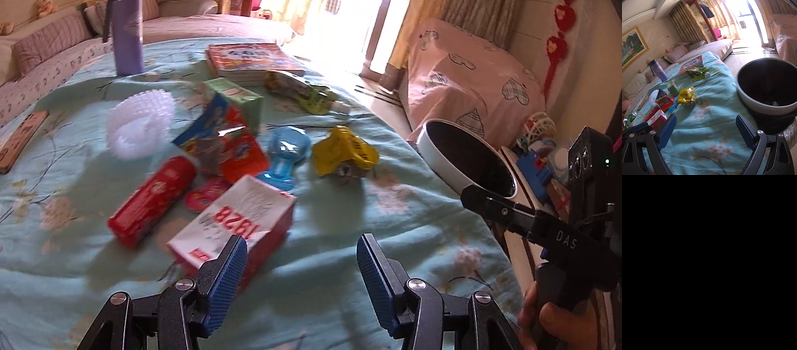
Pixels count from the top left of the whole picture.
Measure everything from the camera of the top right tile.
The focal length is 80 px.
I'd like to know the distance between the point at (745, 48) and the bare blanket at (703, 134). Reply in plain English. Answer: 90.1 inches
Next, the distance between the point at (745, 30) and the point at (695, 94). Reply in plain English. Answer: It's about 137.9 inches.
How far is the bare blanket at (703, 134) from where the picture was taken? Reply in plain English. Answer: 6.0 inches.
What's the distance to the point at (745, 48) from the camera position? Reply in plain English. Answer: Roughly 74.3 inches.
